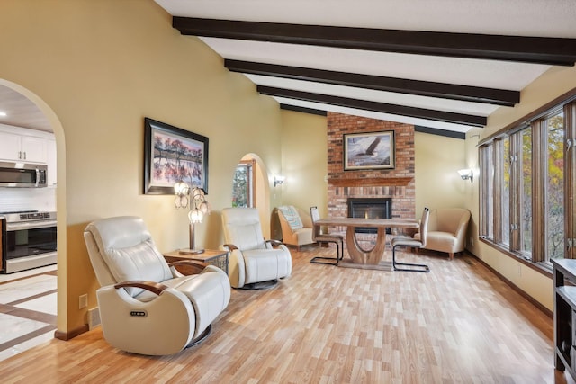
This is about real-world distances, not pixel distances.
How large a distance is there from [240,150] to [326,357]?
4.01m

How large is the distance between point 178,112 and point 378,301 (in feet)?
11.1

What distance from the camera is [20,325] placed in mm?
2816

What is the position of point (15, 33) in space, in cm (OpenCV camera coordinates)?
(-194, -113, 215)

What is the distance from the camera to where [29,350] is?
2363mm

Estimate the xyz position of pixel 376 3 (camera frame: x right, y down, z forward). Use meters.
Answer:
(0.71, -1.51, 2.40)

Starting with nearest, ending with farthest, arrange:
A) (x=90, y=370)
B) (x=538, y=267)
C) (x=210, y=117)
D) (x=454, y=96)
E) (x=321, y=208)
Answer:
(x=90, y=370) < (x=538, y=267) < (x=454, y=96) < (x=210, y=117) < (x=321, y=208)

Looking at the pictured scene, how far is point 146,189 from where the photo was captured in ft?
11.0

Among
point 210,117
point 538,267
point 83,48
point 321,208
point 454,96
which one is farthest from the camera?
point 321,208

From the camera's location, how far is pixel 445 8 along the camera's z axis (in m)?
2.28

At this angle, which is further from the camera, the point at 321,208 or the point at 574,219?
the point at 321,208

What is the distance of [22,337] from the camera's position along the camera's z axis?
2568 mm

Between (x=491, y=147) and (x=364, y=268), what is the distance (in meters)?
2.93

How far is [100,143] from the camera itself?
2830 mm

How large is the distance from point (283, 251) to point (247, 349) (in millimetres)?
1821

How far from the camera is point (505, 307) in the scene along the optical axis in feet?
10.6

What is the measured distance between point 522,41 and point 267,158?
4.90 metres

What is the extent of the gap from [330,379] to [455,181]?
583cm

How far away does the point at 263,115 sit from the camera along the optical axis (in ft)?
21.5

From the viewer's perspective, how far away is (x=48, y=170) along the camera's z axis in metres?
5.40

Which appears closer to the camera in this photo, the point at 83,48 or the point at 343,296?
the point at 83,48

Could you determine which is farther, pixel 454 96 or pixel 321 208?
pixel 321 208

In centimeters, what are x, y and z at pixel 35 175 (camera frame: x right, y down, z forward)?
(-432, -28, 516)
